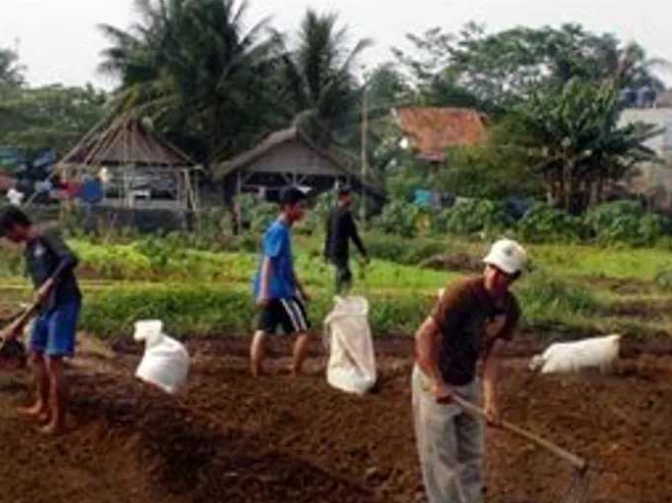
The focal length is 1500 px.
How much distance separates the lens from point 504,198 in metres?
31.0

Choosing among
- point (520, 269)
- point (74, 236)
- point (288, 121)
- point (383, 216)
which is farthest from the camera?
point (288, 121)

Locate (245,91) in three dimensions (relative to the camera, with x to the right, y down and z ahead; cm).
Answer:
(-216, -381, 3591)

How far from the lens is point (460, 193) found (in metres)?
32.1

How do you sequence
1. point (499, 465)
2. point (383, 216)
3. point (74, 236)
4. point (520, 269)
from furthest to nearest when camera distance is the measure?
1. point (383, 216)
2. point (74, 236)
3. point (499, 465)
4. point (520, 269)

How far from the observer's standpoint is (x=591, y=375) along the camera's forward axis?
431 inches

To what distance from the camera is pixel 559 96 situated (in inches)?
1186

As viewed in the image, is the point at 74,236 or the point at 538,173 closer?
the point at 74,236

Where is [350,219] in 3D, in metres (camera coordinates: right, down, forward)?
(0.13, -0.30, 14.09)

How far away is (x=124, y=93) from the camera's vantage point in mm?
35896

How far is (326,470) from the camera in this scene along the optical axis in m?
8.42

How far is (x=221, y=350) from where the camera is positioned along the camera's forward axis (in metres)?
12.8

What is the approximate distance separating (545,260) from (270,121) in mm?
13308

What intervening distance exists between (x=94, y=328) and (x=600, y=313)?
626 centimetres

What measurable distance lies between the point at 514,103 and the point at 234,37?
746cm

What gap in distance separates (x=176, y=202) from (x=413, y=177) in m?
6.67

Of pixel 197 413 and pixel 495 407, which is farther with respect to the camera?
pixel 197 413

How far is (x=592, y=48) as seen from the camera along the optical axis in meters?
50.6

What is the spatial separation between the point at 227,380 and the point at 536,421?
231 cm

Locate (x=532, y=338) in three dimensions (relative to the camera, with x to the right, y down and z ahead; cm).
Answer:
(192, 85, 1461)

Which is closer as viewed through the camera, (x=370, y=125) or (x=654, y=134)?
(x=654, y=134)

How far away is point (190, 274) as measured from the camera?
63.3ft

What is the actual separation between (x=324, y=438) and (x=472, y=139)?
30803 mm
